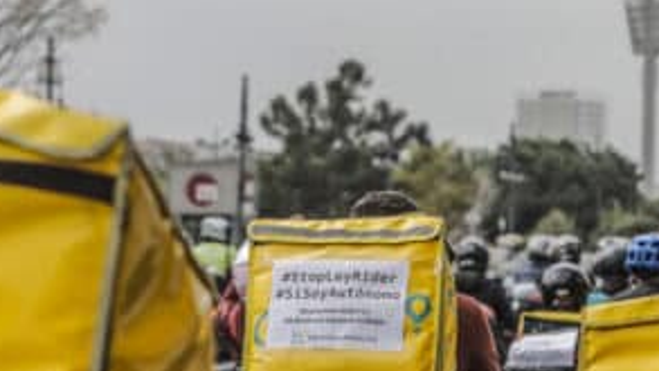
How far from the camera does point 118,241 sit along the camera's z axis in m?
1.81

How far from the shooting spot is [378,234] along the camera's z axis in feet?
18.1

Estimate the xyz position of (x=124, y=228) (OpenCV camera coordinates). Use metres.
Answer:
(-0.18, 0.04, 1.82)

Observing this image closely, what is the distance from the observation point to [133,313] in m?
1.84

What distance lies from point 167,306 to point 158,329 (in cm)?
3

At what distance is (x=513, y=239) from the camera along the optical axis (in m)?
27.4

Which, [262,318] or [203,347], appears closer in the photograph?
[203,347]

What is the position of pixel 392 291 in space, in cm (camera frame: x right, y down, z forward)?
(16, 27, 537)

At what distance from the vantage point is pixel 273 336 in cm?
546

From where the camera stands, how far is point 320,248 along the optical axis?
555 cm

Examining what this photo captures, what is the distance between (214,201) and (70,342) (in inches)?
957

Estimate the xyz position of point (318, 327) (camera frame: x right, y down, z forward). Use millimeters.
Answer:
(-29, 365, 5398)

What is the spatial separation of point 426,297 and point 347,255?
0.27 meters

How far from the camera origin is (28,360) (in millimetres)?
1781

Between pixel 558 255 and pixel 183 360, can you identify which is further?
pixel 558 255

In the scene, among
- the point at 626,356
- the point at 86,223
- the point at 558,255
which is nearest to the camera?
the point at 86,223

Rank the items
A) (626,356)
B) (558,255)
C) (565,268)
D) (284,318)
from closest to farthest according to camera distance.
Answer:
(626,356) → (284,318) → (565,268) → (558,255)

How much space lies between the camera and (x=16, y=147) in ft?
5.98

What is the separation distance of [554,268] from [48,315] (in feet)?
34.1

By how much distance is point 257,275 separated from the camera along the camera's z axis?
5.58m

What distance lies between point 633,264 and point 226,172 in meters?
17.1

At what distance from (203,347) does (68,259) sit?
0.23m

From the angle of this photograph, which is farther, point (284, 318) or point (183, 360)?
point (284, 318)
